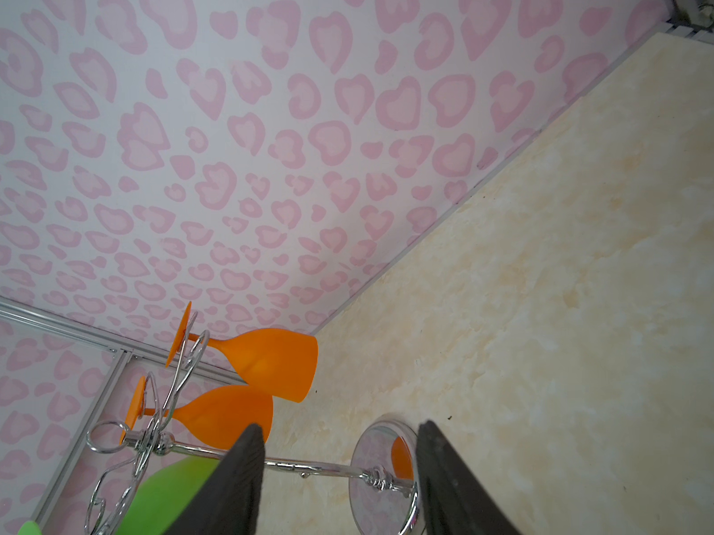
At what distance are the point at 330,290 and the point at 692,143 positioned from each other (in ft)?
1.968

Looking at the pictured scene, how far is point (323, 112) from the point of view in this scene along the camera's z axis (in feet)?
1.545

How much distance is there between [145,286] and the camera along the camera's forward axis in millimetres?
697

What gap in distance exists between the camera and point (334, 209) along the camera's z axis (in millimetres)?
588

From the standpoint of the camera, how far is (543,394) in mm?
332

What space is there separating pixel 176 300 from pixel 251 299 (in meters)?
0.192

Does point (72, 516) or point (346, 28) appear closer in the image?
point (346, 28)

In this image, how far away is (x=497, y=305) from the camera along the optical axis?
16.37 inches

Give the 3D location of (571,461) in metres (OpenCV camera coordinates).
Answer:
(0.198, 0.169, 0.292)

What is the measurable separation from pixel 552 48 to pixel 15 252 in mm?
1069

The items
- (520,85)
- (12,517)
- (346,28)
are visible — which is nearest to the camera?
(346,28)

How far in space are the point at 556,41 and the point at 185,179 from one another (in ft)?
2.006

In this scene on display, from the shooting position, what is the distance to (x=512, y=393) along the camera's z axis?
356mm

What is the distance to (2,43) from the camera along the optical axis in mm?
390

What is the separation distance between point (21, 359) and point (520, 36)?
118.0 cm

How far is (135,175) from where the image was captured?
523 mm

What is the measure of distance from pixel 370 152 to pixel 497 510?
0.509 meters

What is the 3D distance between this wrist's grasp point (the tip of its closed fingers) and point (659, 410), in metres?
0.313

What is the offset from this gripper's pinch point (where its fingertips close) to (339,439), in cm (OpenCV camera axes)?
(-2.6, 24.5, 45.3)

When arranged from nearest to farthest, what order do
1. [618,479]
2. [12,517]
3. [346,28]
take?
[618,479] < [346,28] < [12,517]

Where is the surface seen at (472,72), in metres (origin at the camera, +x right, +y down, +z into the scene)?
(0.166, -0.265, 0.449)

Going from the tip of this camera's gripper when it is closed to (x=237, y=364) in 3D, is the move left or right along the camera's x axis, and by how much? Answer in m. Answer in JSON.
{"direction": "left", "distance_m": 0.139}

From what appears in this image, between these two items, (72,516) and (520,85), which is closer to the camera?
(520,85)

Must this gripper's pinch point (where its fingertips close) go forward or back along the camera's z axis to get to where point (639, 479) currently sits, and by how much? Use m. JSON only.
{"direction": "forward", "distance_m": 0.162}

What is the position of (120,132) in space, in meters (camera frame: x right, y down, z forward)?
(-0.396, -0.212, 0.474)

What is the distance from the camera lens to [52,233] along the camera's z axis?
0.588 meters

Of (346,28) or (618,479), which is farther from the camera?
(346,28)
